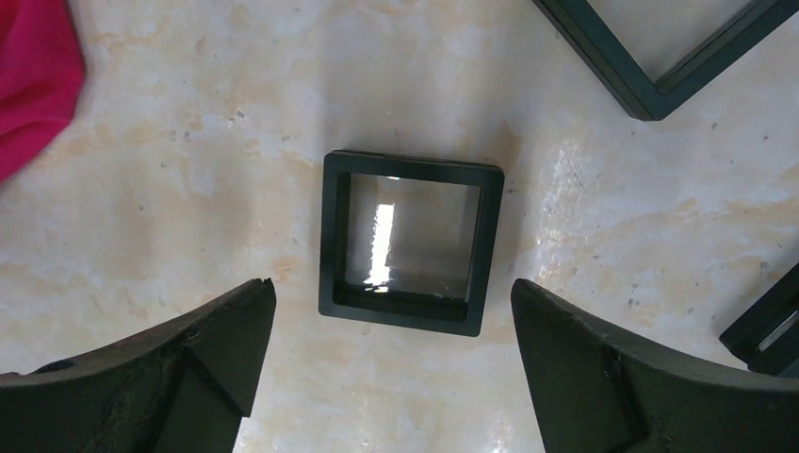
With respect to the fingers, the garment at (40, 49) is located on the left.
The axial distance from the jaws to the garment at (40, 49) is 7.9 centimeters.
